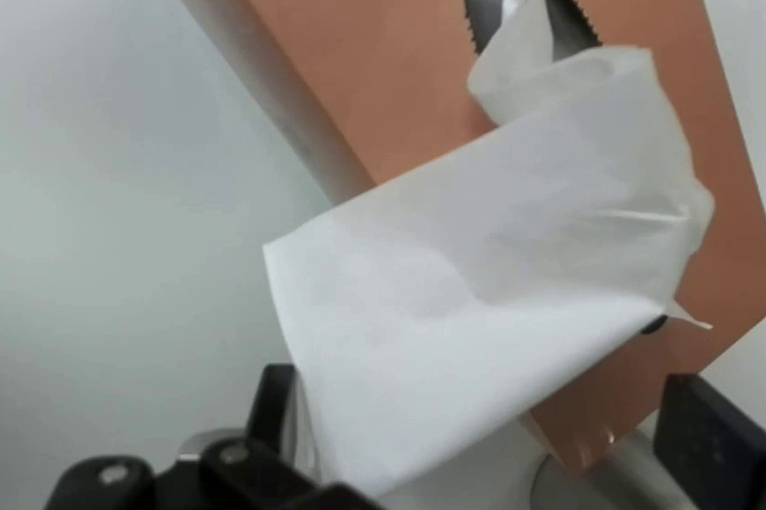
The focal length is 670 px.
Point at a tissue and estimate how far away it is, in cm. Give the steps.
Position in the image: (478, 257)
Opposite edges: (283, 332), (681, 128)
Size in the image = √((681 − 283)² + (332 − 128)²) = 447 px
Real size ≈ 9.4 cm
Depth = focal length × real size ÷ size in the image = 670 × 9.4 ÷ 447 = 14.1 cm
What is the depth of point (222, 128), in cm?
28.9
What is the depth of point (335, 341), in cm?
14.5
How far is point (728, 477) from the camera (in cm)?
13.1
